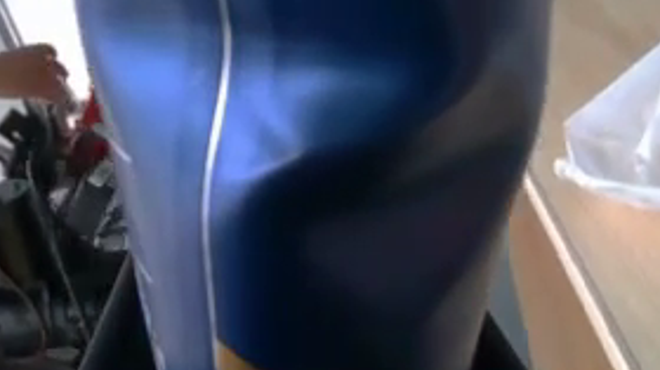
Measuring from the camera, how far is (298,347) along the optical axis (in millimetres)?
57

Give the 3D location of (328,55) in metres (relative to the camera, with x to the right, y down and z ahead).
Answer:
(0.000, -0.008, 0.048)

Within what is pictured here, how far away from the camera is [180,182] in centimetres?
5.3

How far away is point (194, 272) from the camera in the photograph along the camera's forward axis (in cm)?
5.6

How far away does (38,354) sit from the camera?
0.510m

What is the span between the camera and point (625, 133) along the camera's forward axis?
1.592ft

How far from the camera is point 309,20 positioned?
0.047 metres

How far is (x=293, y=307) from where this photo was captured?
55mm

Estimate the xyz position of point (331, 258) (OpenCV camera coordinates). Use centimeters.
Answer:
(0.0, 0.5, 5.3)

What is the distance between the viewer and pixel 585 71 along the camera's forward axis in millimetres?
678

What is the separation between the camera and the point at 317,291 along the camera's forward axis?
0.054m

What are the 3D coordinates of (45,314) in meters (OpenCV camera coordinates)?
(-0.191, 0.087, 0.503)
